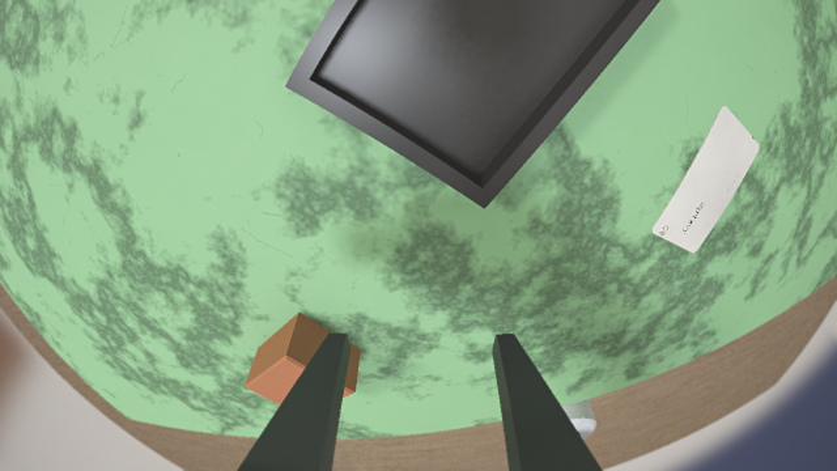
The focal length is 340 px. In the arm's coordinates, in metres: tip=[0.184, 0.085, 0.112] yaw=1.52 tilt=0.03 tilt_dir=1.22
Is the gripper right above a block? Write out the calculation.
Block: pixel (292, 357)
Going straight down, the gripper lands at: (418, 239)
Gap right in the picture: about -0.069 m
Gap up in the picture: about -0.054 m
Picture right, in the arm's axes = (cos(yaw), sin(yaw)) = (cos(1.52), sin(1.52)) = (0.051, 0.999)
Picture up, in the arm's axes = (-sin(yaw), cos(yaw)) = (-0.999, 0.051)
Move = gap right * picture right + gap up * picture up = -0.069 * (0.051, 0.999) + (-0.054) * (-0.999, 0.051) = (0.050, -0.072) m
Goal = tip + move = (0.184, 0.085) + (0.050, -0.072) = (0.234, 0.013) m
Distance to move = sqrt(0.050^2 + (-0.072)^2) = 0.088 m
Lined up (within 0.02 m)? 0.088 >= 0.02, so no
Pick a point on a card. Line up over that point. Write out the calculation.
Card: pixel (708, 183)
Going straight down, the gripper lands at: (418, 239)
Gap right in the picture: about 0.168 m
Gap up in the picture: about 0.036 m
Picture right, in the arm's axes = (cos(yaw), sin(yaw)) = (cos(1.52), sin(1.52)) = (0.051, 0.999)
Picture up, in the arm's axes = (-sin(yaw), cos(yaw)) = (-0.999, 0.051)
Move = gap right * picture right + gap up * picture up = 0.168 * (0.051, 0.999) + 0.036 * (-0.999, 0.051) = (-0.027, 0.170) m
Goal = tip + move = (0.184, 0.085) + (-0.027, 0.170) = (0.157, 0.255) m
Distance to move = sqrt((-0.027)^2 + 0.170^2) = 0.172 m
Lined up already (within 0.02 m)? 0.172 >= 0.02, so no
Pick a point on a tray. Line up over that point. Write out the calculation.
Tray: pixel (462, 76)
Going straight down, the gripper lands at: (418, 239)
Gap right in the picture: about 0.017 m
Gap up in the picture: about 0.077 m
Picture right, in the arm's axes = (cos(yaw), sin(yaw)) = (cos(1.52), sin(1.52)) = (0.051, 0.999)
Picture up, in the arm's axes = (-sin(yaw), cos(yaw)) = (-0.999, 0.051)
Move = gap right * picture right + gap up * picture up = 0.017 * (0.051, 0.999) + 0.077 * (-0.999, 0.051) = (-0.076, 0.021) m
Goal = tip + move = (0.184, 0.085) + (-0.076, 0.021) = (0.108, 0.106) m
Distance to move = sqrt((-0.076)^2 + 0.021^2) = 0.079 m
Lined up already (within 0.02 m)? 0.079 >= 0.02, so no
